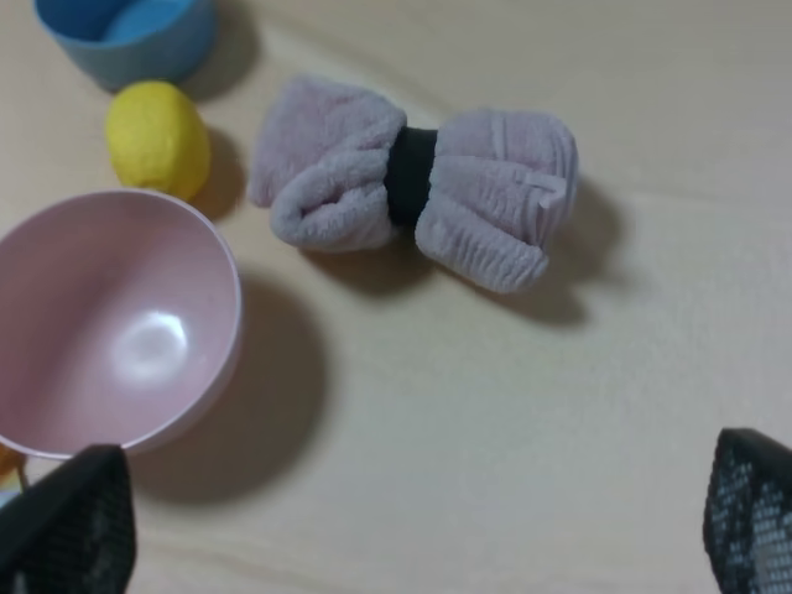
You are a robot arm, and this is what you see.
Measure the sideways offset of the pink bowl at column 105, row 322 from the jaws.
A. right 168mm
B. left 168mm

B.

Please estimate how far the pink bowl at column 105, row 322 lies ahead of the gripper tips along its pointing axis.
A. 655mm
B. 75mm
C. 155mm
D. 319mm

D.

